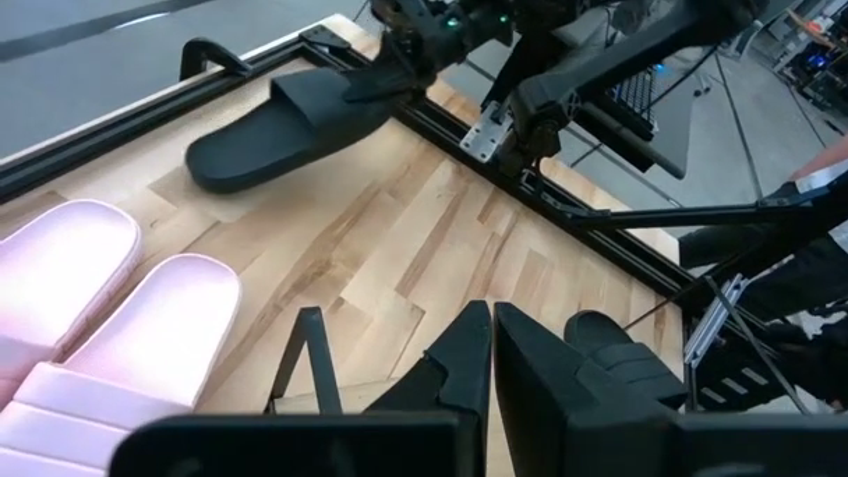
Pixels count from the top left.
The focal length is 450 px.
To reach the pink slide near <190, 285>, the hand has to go left.
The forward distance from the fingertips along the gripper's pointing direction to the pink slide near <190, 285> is 10 inches.
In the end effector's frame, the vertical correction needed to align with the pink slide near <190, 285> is 4 inches down.
